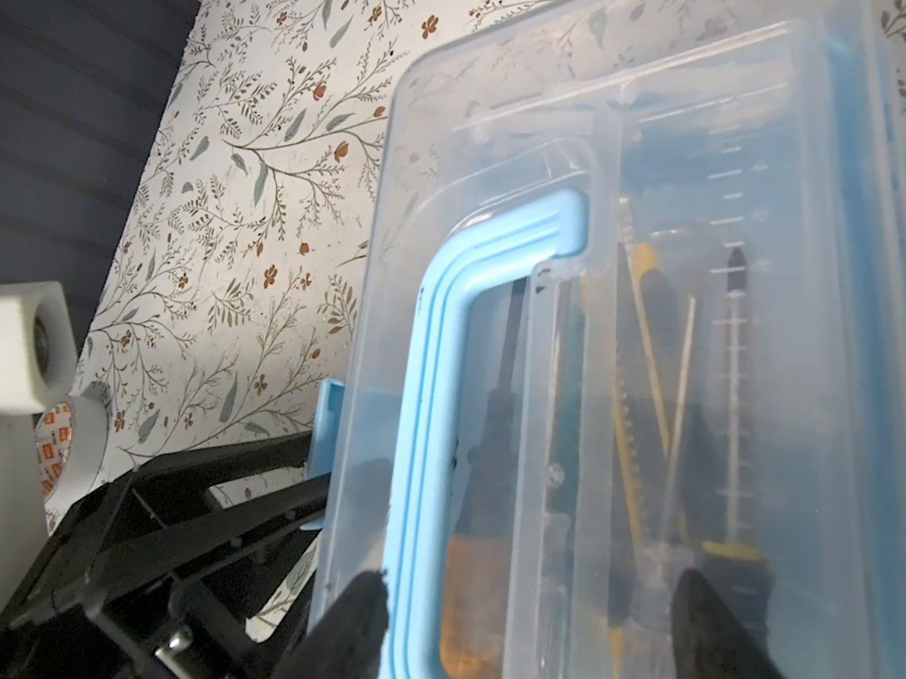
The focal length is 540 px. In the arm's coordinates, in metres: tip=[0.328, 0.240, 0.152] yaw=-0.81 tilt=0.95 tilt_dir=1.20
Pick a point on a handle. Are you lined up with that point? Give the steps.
Handle: pixel (447, 344)
Going straight down, the gripper lands at: (710, 553)
Offset right in the picture ≈ -0.034 m
Offset up in the picture ≈ 0.053 m
Picture right, in the arm's axes = (cos(yaw), sin(yaw)) = (cos(-0.81), sin(-0.81)) = (0.689, -0.724)
Picture up, in the arm's axes = (-sin(yaw), cos(yaw)) = (0.724, 0.689)
Move = offset right × picture right + offset up × picture up = -0.034 × (0.689, -0.724) + 0.053 × (0.724, 0.689) = (0.015, 0.061) m
Goal = tip + move = (0.328, 0.240) + (0.015, 0.061) = (0.343, 0.301) m
Distance to move = √(0.015² + 0.061²) = 0.063 m
Lined up (within 0.02 m)? 0.063 ≥ 0.02, so no
